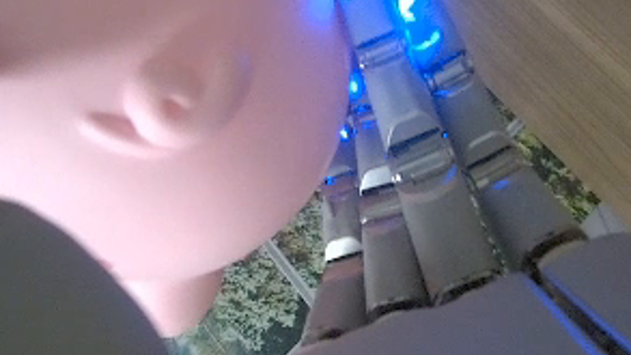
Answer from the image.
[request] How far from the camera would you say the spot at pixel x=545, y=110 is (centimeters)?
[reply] Its depth is about 43.9 centimeters.
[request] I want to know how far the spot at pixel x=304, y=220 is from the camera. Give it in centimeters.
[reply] Roughly 52.4 centimeters.
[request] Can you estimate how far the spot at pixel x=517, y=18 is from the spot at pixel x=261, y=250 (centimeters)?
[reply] Around 32.7 centimeters.
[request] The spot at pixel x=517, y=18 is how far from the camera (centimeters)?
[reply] It's roughly 39.0 centimeters from the lens.
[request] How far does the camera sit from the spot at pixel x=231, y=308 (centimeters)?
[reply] Estimated at 51.2 centimeters.
